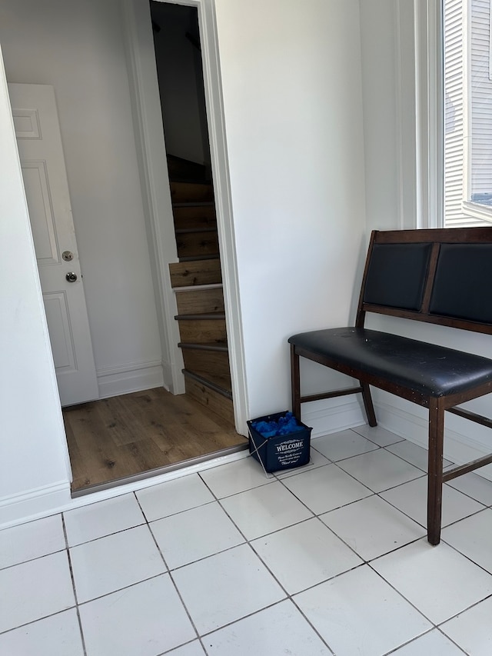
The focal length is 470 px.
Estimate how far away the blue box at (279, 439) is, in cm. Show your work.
Opposite edges: (248, 442), (310, 442)
Real size ~ 27.5 cm
Apparent size = 310 - 248 = 62 px
Distance from the camera = focal length * real size / apparent size = 470 * 27.5 / 62 = 208.5 cm
